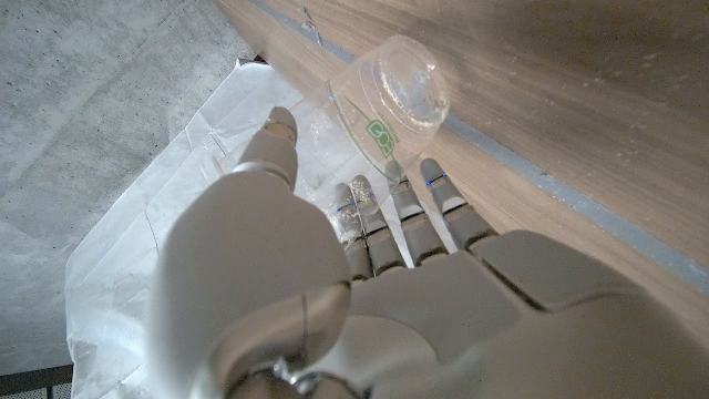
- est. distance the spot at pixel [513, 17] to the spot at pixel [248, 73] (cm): 86.1
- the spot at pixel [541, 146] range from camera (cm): 14.8
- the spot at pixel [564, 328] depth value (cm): 4.9
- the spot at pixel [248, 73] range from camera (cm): 80.1
